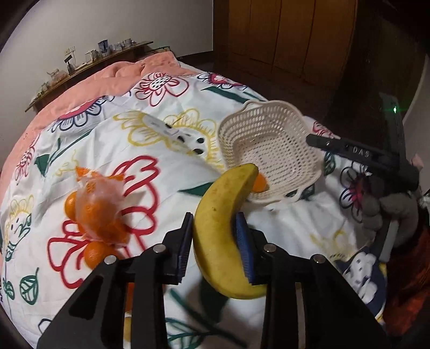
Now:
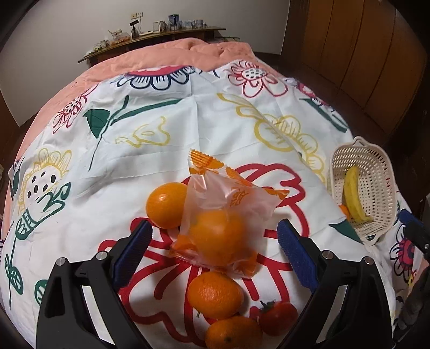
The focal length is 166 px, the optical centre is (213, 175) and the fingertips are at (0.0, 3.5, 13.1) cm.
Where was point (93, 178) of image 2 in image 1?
[40, 203]
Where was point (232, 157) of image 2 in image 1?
[113, 162]
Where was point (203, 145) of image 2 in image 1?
[97, 161]
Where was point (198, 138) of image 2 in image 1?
[93, 157]
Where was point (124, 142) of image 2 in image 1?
[54, 175]
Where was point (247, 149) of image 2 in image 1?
[122, 153]
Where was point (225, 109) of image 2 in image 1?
[114, 127]
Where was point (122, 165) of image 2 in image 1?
[54, 190]
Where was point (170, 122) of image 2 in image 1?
[79, 151]
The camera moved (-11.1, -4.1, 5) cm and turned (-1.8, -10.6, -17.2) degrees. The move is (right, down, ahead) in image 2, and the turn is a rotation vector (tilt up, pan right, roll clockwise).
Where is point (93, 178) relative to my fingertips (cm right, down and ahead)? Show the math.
Same point in image 1: (40, 203)
Lens distortion: too large to triangulate
Depth ~ 14.7 cm
Right of the camera ~ -13.1 cm
Down from the camera ~ 0.3 cm
From the fingertips = (right, down, depth) - fingertips = (-13.1, 0.3, 14.7) - (0.0, 3.5, 13.1) = (-13.1, -3.2, 1.6) cm
Would closing now pinch that exact spot? no
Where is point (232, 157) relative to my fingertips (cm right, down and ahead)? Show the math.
Same point in image 1: (113, 162)
Lens distortion: too large to triangulate
Depth ~ 17.1 cm
Right of the camera = (x - centre x) * depth / focal length = (232 - 213) * 17.1 / 166 = 2.0 cm
Down from the camera = (y - centre y) * depth / focal length = (157 - 175) * 17.1 / 166 = -1.9 cm
From the fingertips = (right, down, depth) - fingertips = (2.0, -1.9, 17.1) - (0.0, 3.5, 13.1) = (2.0, -5.4, 4.0) cm
Would closing now pinch that exact spot? no
